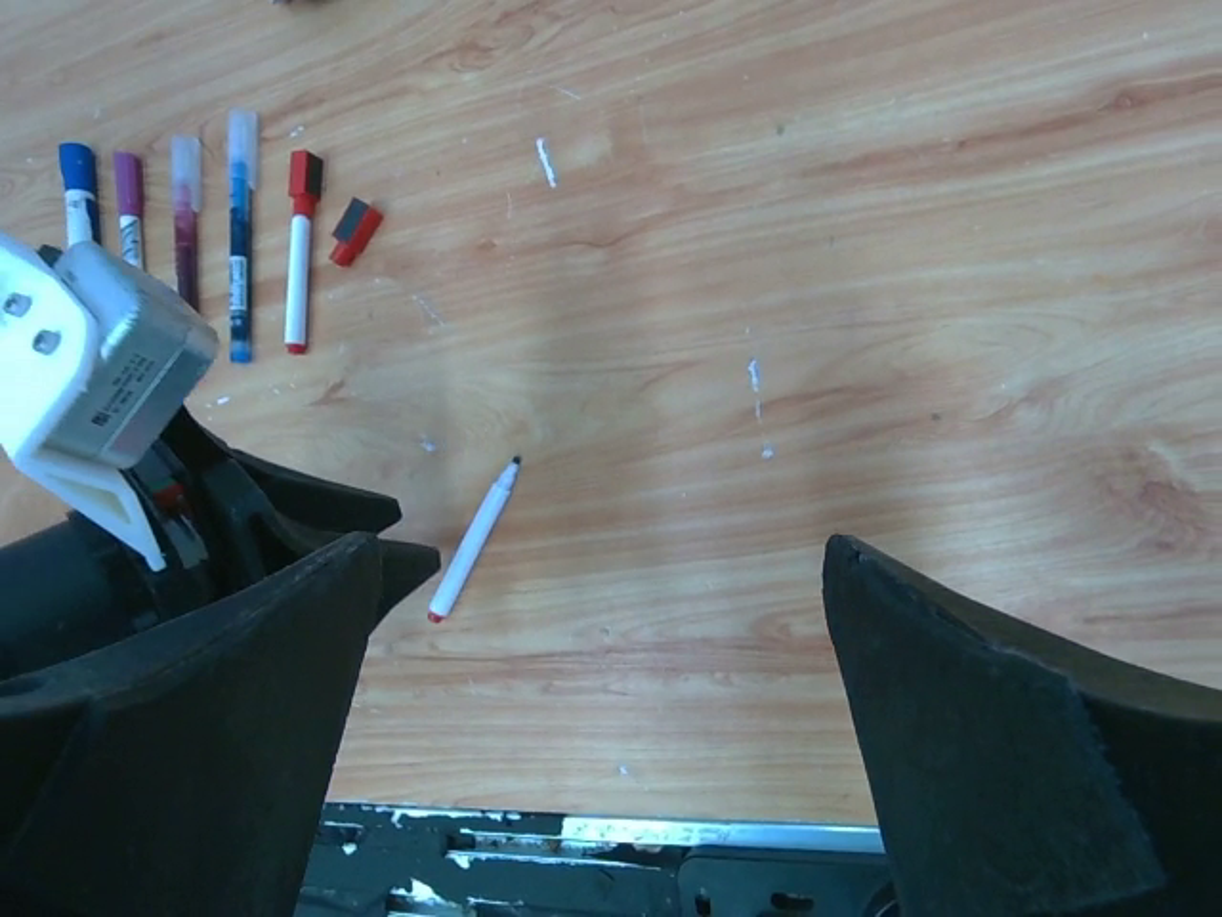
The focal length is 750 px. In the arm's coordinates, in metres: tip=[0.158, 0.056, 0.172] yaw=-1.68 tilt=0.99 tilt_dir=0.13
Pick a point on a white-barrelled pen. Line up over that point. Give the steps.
White-barrelled pen: at (472, 543)
Going straight down, the gripper lands at: (726, 533)
Gap right in the picture ≈ -0.115 m
Gap up in the picture ≈ -0.007 m
Picture right, in the arm's axes = (cos(yaw), sin(yaw)) = (cos(-1.68), sin(-1.68)) = (-0.109, -0.994)
Picture up, in the arm's axes = (-sin(yaw), cos(yaw)) = (0.994, -0.109)
Move = gap right * picture right + gap up * picture up = -0.115 * (-0.109, -0.994) + (-0.007) * (0.994, -0.109) = (0.006, 0.115) m
Target = tip + move = (0.158, 0.056) + (0.006, 0.115) = (0.164, 0.171) m
Length of the move = sqrt(0.006^2 + 0.115^2) = 0.115 m
Lined up to begin with (within 0.02 m)? 0.115 >= 0.02, so no
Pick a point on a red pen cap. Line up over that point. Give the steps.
Red pen cap: at (302, 163)
Going straight down, the gripper lands at: (726, 533)
Gap right in the picture ≈ -0.217 m
Gap up in the picture ≈ 0.187 m
Picture right, in the arm's axes = (cos(yaw), sin(yaw)) = (cos(-1.68), sin(-1.68)) = (-0.109, -0.994)
Picture up, in the arm's axes = (-sin(yaw), cos(yaw)) = (0.994, -0.109)
Move = gap right * picture right + gap up * picture up = -0.217 * (-0.109, -0.994) + 0.187 * (0.994, -0.109) = (0.210, 0.195) m
Target = tip + move = (0.158, 0.056) + (0.210, 0.195) = (0.368, 0.251) m
Length of the move = sqrt(0.210^2 + 0.195^2) = 0.287 m
Lined up to begin with (within 0.02 m)? 0.287 >= 0.02, so no
